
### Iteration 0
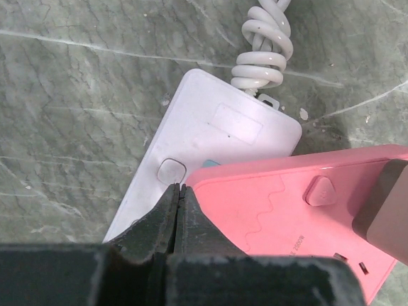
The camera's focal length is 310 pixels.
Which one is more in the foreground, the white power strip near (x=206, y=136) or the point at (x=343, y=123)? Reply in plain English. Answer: When the white power strip near (x=206, y=136) and the point at (x=343, y=123) are compared by distance to the camera, the closer is the white power strip near (x=206, y=136).
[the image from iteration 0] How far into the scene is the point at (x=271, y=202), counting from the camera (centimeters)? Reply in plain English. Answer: The point at (x=271, y=202) is at a depth of 15.5 centimeters.
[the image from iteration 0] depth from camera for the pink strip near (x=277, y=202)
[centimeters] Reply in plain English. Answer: The z-distance from the camera to the pink strip near (x=277, y=202) is 15.5 centimeters.

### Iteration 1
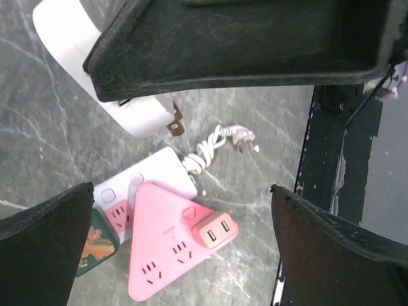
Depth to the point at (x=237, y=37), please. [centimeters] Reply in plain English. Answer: In this image, the depth of the point at (x=237, y=37) is roughly 8.5 centimeters.
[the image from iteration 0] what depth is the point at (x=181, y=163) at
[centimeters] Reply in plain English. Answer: The range from the camera to the point at (x=181, y=163) is 18.0 centimeters.
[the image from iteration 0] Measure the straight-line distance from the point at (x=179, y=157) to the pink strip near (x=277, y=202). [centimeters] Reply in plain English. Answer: The pink strip near (x=277, y=202) lies at a distance from the point at (x=179, y=157) of about 6.1 centimeters.
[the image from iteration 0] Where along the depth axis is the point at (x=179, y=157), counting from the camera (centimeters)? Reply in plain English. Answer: The point at (x=179, y=157) has a depth from the camera of 17.9 centimeters.
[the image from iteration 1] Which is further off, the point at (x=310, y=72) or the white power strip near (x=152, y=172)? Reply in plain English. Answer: Ranking the point at (x=310, y=72) and the white power strip near (x=152, y=172) by depth, the farther comes out as the white power strip near (x=152, y=172).
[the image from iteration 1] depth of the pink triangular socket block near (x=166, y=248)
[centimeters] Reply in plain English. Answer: Along the camera's viewing axis, the pink triangular socket block near (x=166, y=248) is 35.9 centimeters out.
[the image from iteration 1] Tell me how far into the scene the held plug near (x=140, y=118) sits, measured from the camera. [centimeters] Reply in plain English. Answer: The camera is separated from the held plug near (x=140, y=118) by 10.3 centimeters.
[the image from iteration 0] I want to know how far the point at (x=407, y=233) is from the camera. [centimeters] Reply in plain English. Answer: Along the camera's viewing axis, the point at (x=407, y=233) is 12.2 centimeters out.
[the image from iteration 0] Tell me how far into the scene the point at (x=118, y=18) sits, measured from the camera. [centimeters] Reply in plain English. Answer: From the look of it, the point at (x=118, y=18) is 19.3 centimeters from the camera.
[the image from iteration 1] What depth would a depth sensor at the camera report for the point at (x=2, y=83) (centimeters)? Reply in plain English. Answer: The picture puts the point at (x=2, y=83) at a depth of 40.8 centimeters.
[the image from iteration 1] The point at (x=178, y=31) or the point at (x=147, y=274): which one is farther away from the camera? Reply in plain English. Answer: In terms of distance to the camera, between the point at (x=178, y=31) and the point at (x=147, y=274) the larger belongs to the point at (x=147, y=274).
